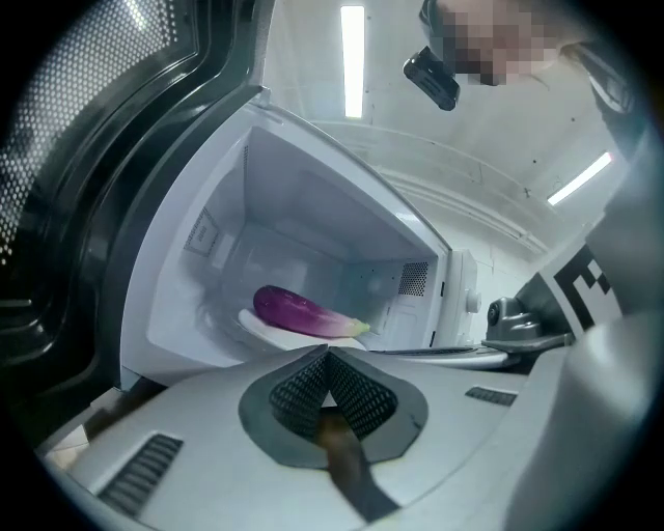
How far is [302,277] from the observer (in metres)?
0.36

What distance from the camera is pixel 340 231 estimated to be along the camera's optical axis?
0.26 meters

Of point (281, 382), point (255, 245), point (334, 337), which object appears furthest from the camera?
point (255, 245)

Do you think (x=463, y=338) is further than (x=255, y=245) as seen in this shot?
No

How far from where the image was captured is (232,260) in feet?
0.97

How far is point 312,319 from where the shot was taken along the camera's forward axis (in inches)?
6.41

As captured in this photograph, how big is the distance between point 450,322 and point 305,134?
295 mm

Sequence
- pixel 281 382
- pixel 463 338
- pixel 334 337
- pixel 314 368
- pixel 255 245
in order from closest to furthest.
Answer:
pixel 281 382 → pixel 314 368 → pixel 334 337 → pixel 463 338 → pixel 255 245

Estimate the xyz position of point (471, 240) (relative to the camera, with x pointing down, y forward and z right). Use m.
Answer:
(-0.439, 2.178, 2.429)

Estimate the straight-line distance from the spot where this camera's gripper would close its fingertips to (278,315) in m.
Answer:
0.08

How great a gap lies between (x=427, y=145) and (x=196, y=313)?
2670mm

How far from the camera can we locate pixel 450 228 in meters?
2.25

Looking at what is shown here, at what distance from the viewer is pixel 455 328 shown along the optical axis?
0.618 feet

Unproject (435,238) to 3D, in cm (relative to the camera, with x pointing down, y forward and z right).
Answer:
(-4.0, 20.4, 15.1)

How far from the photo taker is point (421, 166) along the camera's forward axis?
203.1 cm

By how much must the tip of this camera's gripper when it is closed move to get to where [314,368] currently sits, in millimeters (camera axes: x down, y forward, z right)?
(9, -27, -18)

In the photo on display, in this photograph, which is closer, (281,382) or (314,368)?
(281,382)

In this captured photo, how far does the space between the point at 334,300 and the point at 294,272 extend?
0.12 metres

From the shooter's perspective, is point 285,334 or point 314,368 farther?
point 285,334

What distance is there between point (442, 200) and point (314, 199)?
8.498ft

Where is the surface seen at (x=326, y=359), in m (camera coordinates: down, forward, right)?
(0.063, 0.095, -0.004)

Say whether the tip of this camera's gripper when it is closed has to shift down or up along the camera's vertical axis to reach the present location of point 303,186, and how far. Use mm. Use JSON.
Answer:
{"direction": "up", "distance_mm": 140}

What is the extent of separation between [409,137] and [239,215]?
2.42 metres

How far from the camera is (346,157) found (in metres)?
0.13

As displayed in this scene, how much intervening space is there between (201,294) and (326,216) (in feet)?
0.69

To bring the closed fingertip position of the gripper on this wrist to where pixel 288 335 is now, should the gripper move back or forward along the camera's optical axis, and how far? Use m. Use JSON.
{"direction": "forward", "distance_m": 0.034}

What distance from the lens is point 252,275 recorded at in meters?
0.32
